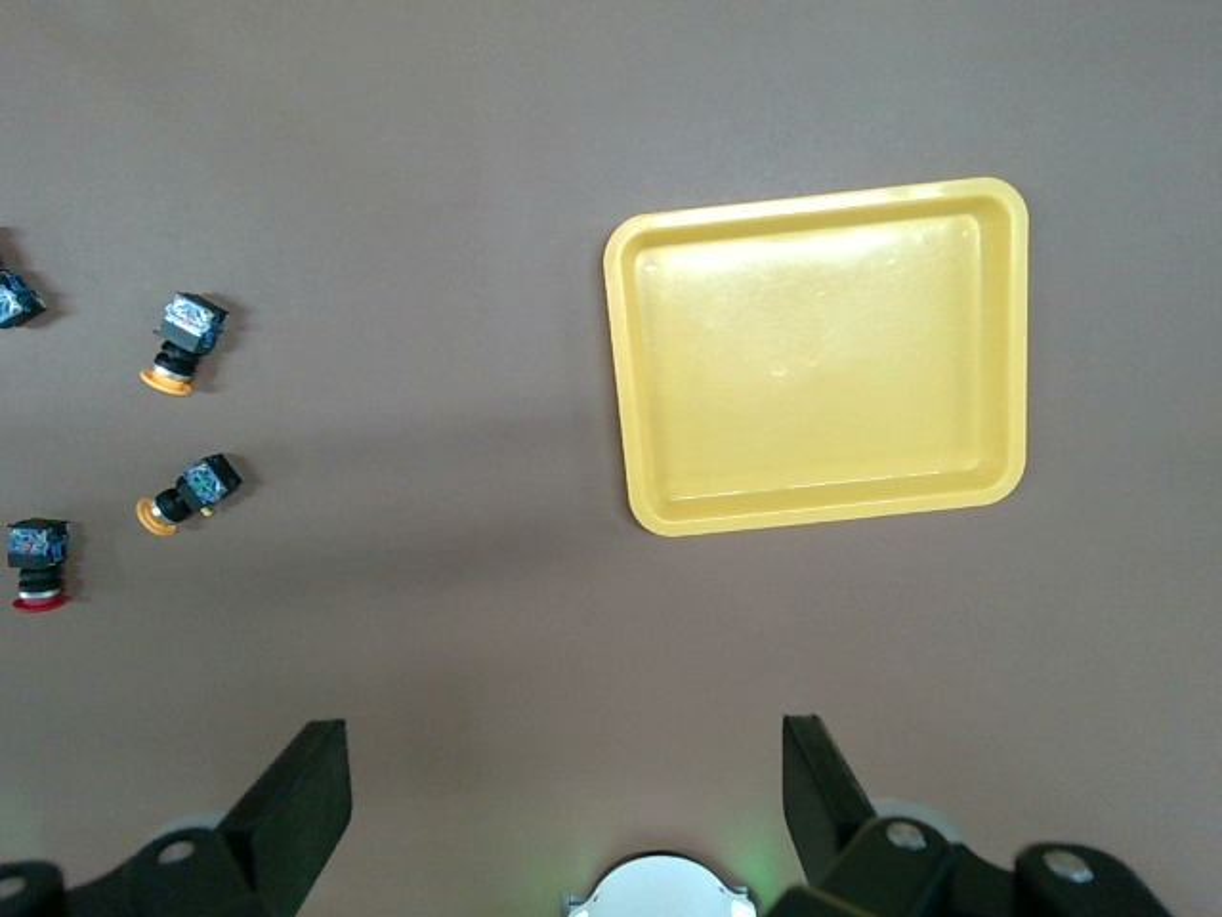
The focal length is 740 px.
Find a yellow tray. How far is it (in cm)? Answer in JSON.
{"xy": [821, 354], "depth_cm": 62.1}
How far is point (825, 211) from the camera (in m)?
0.58
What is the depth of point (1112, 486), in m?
0.64
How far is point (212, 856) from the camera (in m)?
0.10
